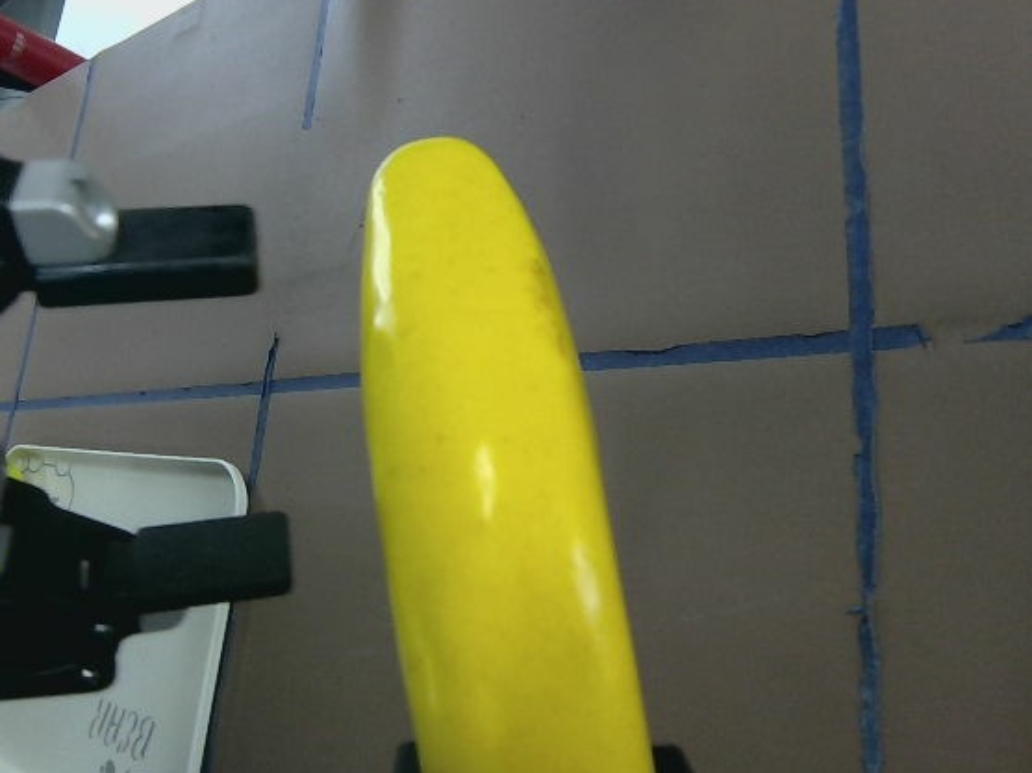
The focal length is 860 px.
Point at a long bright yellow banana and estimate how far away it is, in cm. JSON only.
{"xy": [519, 664], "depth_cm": 11.9}
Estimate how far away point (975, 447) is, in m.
0.330
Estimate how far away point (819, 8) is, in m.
0.419
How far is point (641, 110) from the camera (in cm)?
47.1
